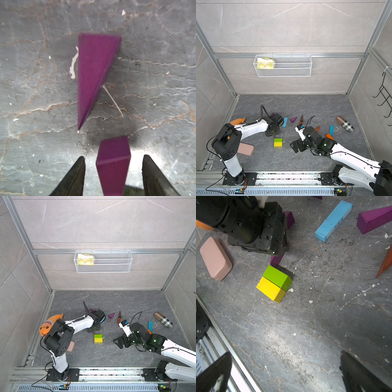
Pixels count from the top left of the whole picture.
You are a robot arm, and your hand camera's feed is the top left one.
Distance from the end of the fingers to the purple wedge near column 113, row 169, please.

0.7 inches

